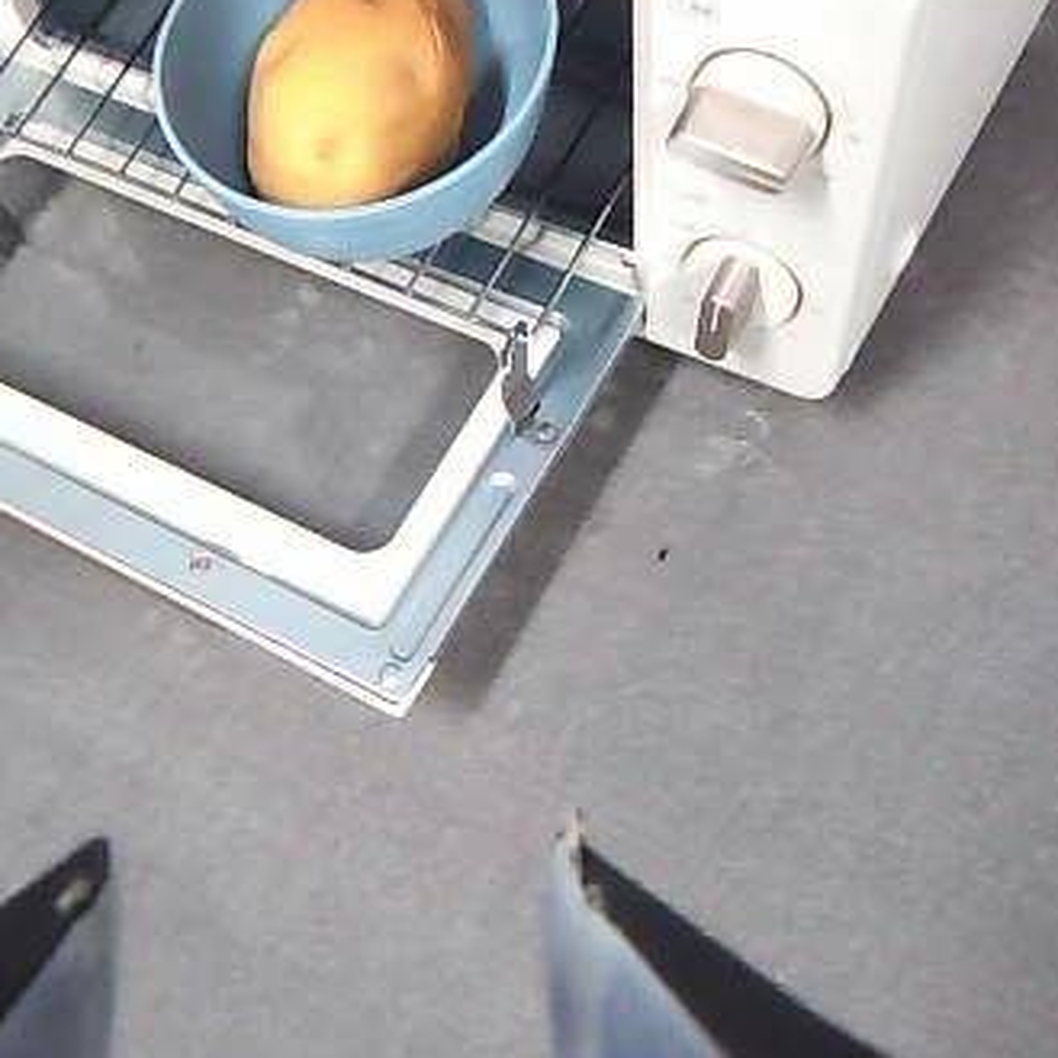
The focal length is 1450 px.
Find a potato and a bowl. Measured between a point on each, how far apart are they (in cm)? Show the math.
Potato: at (358, 72), depth ≈ 41.3 cm
Bowl: at (217, 127), depth ≈ 45.9 cm
Difference in the image plane ≈ 4.4 cm
Depth difference = 45.9 - 41.3 = 4.6 cm
Distance = √(difference in the image plane² + depth difference²) = √(4.4² + 4.6²) = 6.4 cm
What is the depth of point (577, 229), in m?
0.48
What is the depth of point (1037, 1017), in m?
0.41
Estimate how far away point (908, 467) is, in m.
0.48
